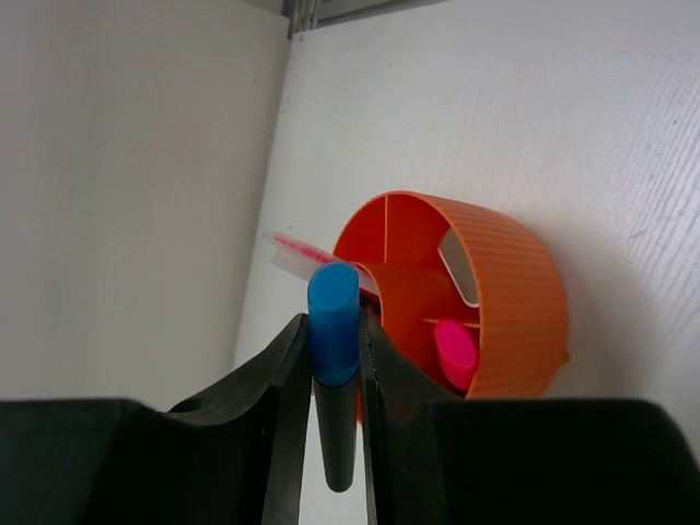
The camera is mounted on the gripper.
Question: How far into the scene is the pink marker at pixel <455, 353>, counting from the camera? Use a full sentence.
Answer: In camera coordinates, the pink marker at pixel <455, 353> has a depth of 20.9 cm.

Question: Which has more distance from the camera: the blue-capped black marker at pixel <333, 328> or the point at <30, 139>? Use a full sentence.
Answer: In terms of distance to the camera, between the point at <30, 139> and the blue-capped black marker at pixel <333, 328> the larger belongs to the point at <30, 139>.

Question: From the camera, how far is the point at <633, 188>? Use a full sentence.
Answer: Looking through the camera, the point at <633, 188> is about 23.3 cm away.

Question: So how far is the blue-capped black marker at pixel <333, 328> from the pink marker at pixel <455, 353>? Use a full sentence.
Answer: The real-world distance between the blue-capped black marker at pixel <333, 328> and the pink marker at pixel <455, 353> is approximately 10.0 cm.

